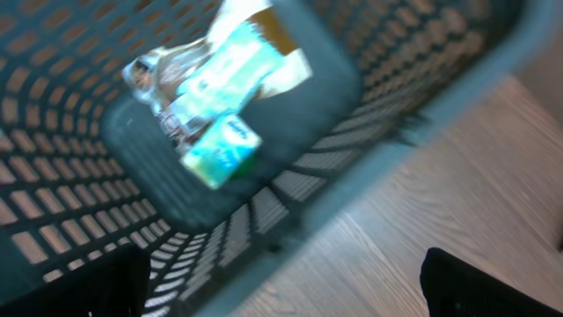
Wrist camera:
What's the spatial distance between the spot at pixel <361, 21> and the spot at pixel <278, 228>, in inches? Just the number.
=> 11.7
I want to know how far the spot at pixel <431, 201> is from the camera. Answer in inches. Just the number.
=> 18.3
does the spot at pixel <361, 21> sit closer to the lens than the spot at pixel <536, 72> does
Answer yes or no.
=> Yes.
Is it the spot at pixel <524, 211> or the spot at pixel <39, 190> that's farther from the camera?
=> spot at pixel <524, 211>
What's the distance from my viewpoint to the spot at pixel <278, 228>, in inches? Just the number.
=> 7.6
